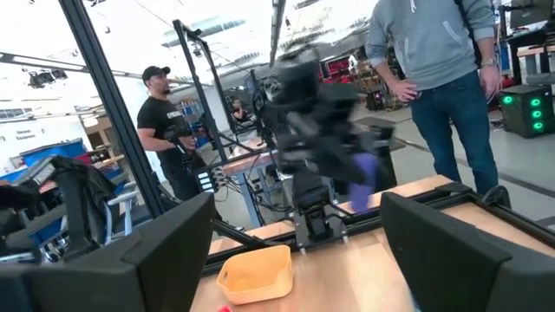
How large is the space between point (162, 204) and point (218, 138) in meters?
1.478

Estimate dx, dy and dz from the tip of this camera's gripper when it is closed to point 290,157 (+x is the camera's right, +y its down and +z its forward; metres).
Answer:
(0.008, -0.014, 0.266)

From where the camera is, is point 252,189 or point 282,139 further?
point 252,189

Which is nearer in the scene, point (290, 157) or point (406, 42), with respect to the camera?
point (290, 157)

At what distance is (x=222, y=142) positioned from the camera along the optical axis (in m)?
2.145

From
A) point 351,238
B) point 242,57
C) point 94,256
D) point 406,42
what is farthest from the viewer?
point 242,57

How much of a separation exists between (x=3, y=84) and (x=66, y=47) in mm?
1171

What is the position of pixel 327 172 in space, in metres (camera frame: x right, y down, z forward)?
(0.067, 0.025, 0.371)

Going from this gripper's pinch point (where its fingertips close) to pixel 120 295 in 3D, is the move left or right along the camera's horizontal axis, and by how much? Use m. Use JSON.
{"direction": "left", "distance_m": 0.037}

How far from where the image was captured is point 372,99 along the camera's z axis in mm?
5644

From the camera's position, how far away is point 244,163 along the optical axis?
76.54 inches

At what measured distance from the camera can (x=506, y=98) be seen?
3.172 metres

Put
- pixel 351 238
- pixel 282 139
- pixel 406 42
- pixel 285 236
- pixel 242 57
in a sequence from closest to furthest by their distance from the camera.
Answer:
1. pixel 282 139
2. pixel 351 238
3. pixel 285 236
4. pixel 406 42
5. pixel 242 57

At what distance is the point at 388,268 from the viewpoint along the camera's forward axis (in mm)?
536

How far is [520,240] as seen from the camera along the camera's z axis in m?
0.498

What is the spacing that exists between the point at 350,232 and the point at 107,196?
86.62 inches

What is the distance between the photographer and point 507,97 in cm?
313.2

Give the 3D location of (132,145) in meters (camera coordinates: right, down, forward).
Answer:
(-0.332, -0.021, 0.641)

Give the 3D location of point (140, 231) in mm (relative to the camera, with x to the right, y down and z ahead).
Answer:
(-33, 19, 68)

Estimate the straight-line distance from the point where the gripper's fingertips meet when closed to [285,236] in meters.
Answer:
0.664

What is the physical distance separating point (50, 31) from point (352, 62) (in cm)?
466.6

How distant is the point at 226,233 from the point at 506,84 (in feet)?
14.798

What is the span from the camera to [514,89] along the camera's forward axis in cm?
308.1

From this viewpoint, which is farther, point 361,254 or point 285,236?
point 285,236

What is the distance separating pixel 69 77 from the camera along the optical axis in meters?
4.441

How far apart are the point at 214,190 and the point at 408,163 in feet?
7.254

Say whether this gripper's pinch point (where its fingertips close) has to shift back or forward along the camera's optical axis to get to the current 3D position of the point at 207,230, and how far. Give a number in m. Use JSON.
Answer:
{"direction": "back", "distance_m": 0.021}
